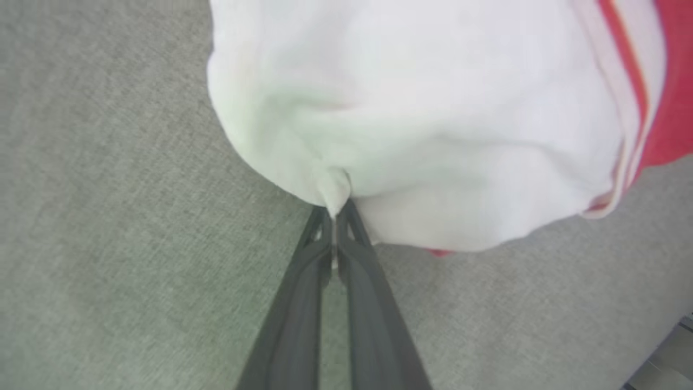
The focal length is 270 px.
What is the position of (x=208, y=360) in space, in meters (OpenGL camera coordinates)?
(-0.057, -0.071, -0.105)

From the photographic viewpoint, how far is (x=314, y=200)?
0.09 meters

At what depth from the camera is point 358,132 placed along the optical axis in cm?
7.4

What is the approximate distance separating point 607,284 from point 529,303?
0.04 m

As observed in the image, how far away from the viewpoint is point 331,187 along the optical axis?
8.8 cm

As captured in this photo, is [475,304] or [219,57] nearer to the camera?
[219,57]

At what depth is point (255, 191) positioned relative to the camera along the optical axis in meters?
0.10

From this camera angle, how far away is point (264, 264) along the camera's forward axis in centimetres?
9.9

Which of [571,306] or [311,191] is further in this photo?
[571,306]

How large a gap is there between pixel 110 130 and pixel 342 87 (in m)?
0.09

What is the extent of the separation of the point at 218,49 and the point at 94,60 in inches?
1.99

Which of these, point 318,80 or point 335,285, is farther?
point 335,285

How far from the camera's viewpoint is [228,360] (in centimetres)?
10.5

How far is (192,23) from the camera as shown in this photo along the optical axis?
0.287 ft

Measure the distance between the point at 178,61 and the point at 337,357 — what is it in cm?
12.7

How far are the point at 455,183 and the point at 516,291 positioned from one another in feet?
0.23

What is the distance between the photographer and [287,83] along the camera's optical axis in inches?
2.94

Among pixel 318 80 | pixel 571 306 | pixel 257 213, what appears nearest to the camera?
pixel 318 80

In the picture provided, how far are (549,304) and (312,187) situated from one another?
0.386 feet

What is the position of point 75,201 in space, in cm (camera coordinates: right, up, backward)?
(-10.2, -0.6, -9.5)

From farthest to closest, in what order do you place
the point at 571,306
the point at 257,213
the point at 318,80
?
the point at 571,306 > the point at 257,213 > the point at 318,80

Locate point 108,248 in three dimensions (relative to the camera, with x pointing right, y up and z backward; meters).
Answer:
(-0.091, -0.024, -0.097)

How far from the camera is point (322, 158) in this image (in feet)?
0.27
